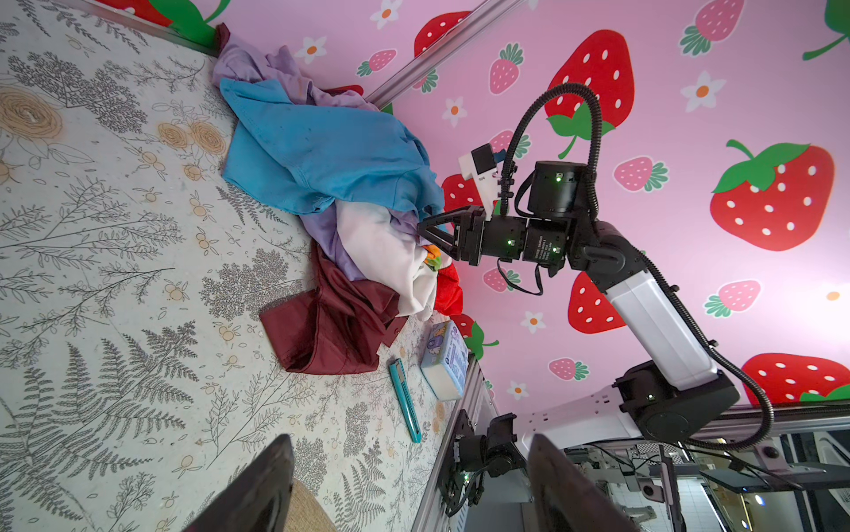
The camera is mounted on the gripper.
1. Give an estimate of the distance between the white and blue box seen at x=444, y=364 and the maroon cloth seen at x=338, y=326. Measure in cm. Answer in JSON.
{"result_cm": 25.6}
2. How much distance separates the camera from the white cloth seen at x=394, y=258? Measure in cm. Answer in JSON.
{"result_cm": 42.5}
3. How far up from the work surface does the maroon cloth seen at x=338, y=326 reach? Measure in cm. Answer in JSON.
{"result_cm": 7.7}
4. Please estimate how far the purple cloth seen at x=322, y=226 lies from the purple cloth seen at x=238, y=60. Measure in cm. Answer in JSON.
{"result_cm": 24.7}
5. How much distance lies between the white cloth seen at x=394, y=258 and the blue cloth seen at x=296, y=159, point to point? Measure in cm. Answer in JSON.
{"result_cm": 18.1}
